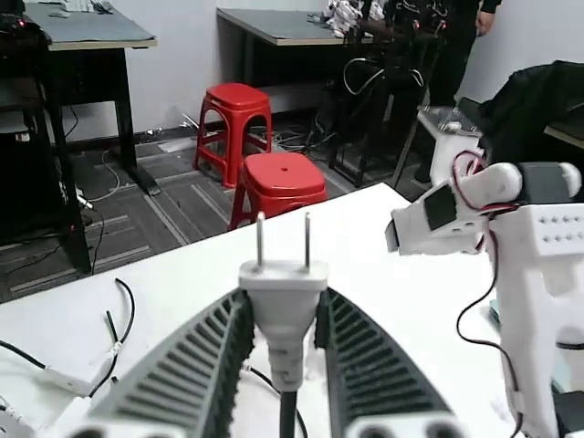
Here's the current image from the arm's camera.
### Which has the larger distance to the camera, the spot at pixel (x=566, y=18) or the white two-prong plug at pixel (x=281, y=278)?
The spot at pixel (x=566, y=18)

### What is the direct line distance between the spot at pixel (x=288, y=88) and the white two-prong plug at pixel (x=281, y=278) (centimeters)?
249.0 cm

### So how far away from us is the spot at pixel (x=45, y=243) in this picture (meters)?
1.521 m

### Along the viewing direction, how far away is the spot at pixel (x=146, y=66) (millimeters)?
2013 mm

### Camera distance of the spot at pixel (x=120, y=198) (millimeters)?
1827 mm

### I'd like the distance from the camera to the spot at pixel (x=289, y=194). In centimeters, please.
136.4 cm

